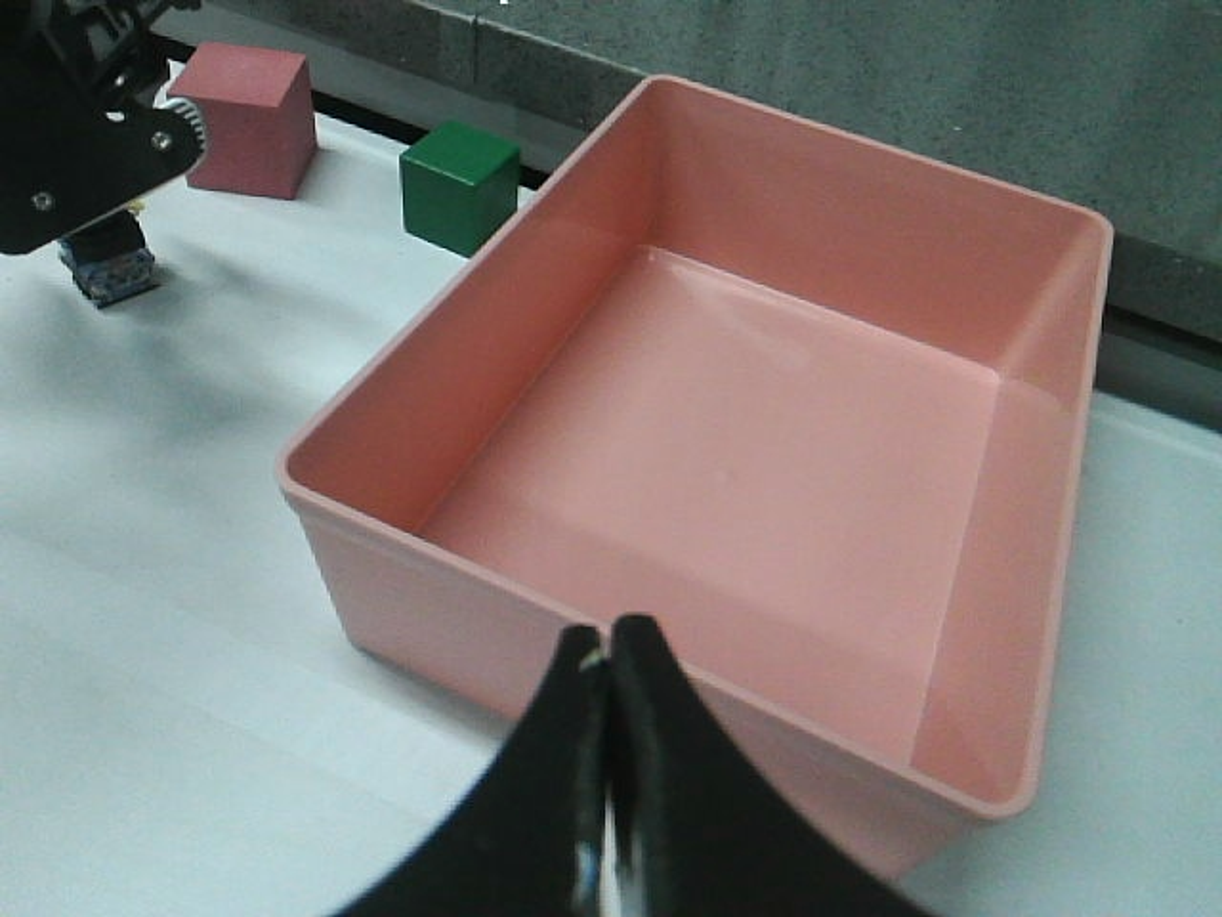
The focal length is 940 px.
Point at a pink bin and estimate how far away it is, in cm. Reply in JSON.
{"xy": [753, 390], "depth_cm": 48.3}
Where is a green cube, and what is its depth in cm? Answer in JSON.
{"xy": [461, 172], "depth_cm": 50.3}
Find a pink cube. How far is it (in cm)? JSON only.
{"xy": [252, 90], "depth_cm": 51.2}
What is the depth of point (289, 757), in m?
0.334
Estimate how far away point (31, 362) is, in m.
0.443
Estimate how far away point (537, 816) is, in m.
0.073
